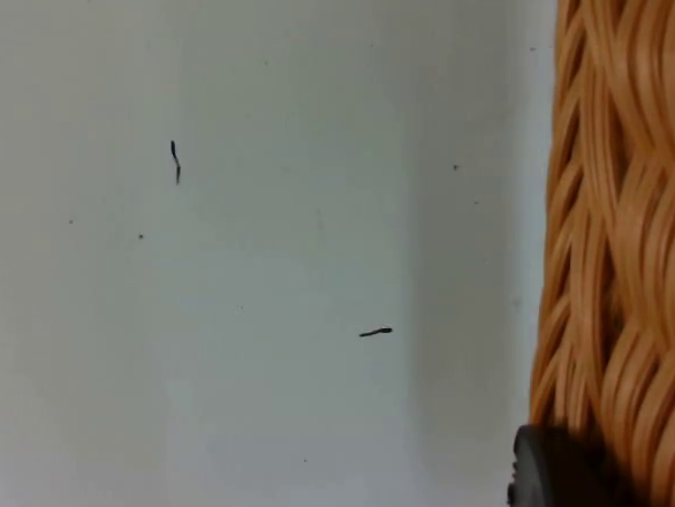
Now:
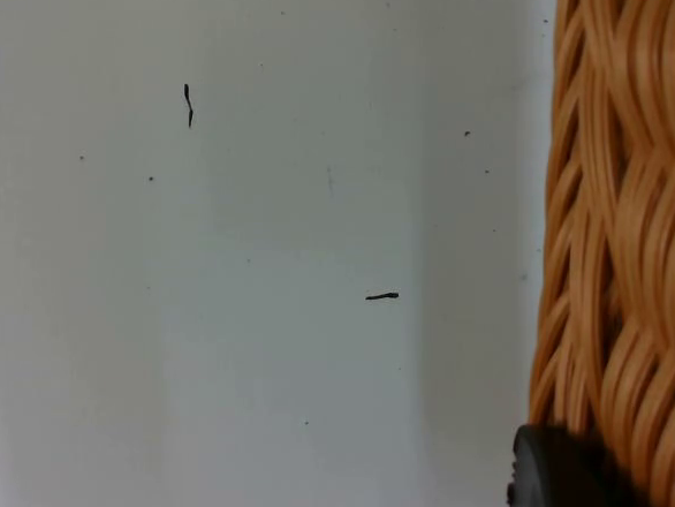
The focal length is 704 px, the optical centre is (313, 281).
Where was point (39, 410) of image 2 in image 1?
[42, 469]
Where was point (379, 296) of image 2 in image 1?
[372, 332]
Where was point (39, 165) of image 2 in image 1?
[29, 230]
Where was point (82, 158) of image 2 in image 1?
[71, 220]
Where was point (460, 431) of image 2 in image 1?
[457, 457]
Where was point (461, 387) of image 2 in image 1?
[457, 415]
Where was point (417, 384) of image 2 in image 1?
[414, 415]
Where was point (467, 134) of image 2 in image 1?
[453, 168]
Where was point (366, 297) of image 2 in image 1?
[359, 334]
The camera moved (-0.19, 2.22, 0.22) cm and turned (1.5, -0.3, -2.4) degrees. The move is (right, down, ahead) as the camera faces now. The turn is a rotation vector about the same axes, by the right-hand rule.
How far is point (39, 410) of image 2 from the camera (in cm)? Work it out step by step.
In image 1: (42, 469)
Lens distortion: small
Without the rotation = (42, 469) rotated by (-1.5, 0.3, 2.4) degrees = (36, 477)
Shift in y = 477 − 410 = 67 px
Pixels from centre = 477 − 281 = 196 px
Depth = (focal length × move down − pixels from centre × move ahead) ÷ shift = (704 × 2.22 − 196 × 0.22) ÷ 67 = (1562.88 − 43.12) ÷ 67 = 1519.76 ÷ 67 = 22.7 cm
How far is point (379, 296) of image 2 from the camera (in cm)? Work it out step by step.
In image 1: (372, 332)
Lens distortion: small
Without the rotation = (372, 332) rotated by (-1.5, 0.3, 2.4) degrees = (373, 353)
Shift in y = 353 − 296 = 57 px
Pixels from centre = 353 − 281 = 72 px
Depth = (focal length × move down − pixels from centre × move ahead) ÷ shift = (704 × 2.22 − 72 × 0.22) ÷ 57 = (1562.88 − 15.84) ÷ 57 = 1547.04 ÷ 57 = 27.1 cm
